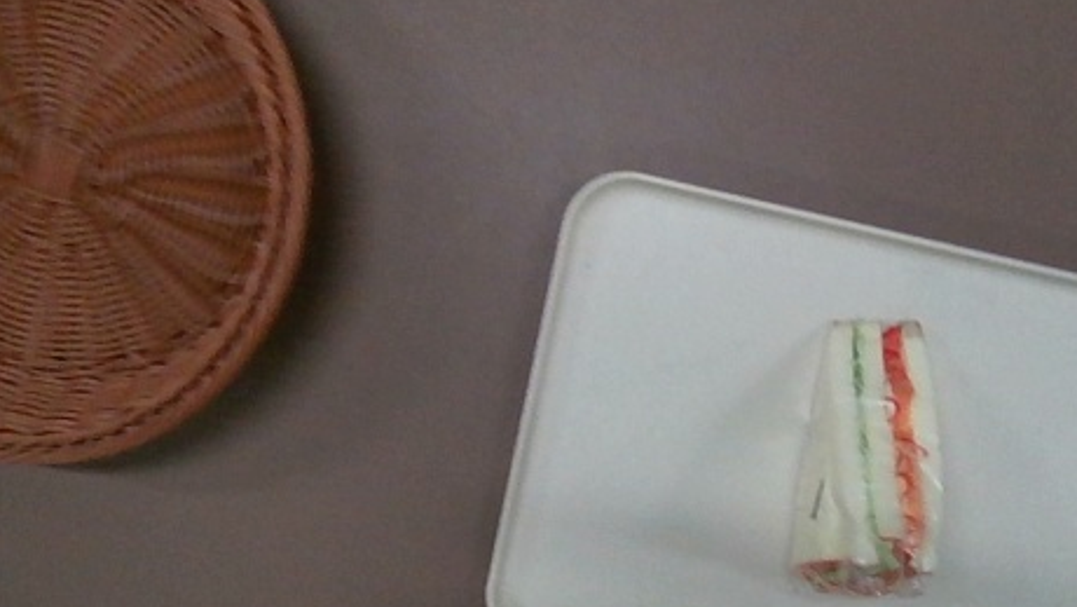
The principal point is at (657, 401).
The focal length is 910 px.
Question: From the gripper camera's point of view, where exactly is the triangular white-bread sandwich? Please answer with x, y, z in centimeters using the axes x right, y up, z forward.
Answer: (10.8, -3.0, 45.6)

